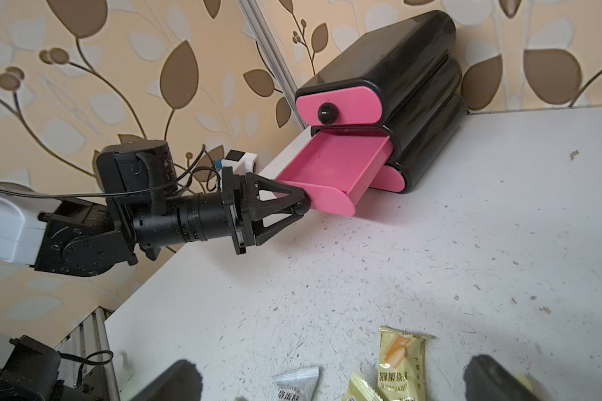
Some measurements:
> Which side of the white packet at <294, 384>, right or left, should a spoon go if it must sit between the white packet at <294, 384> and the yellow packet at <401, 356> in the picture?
right
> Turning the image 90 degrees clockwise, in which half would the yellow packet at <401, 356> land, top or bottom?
bottom
